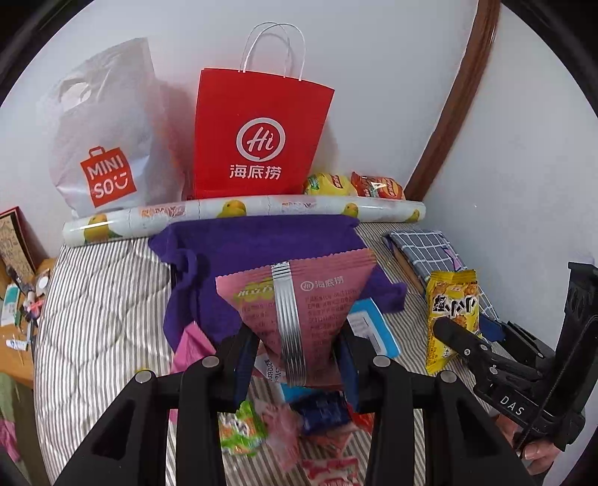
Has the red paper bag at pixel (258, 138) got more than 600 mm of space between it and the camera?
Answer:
nope
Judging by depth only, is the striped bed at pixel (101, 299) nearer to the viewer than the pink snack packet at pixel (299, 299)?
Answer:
nope
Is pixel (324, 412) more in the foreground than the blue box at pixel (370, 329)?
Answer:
yep
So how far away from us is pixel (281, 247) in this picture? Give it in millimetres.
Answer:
403 mm
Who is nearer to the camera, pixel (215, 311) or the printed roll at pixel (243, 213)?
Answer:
pixel (215, 311)
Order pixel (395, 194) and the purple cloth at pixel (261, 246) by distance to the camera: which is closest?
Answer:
the purple cloth at pixel (261, 246)
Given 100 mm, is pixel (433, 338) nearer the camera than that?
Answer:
nope
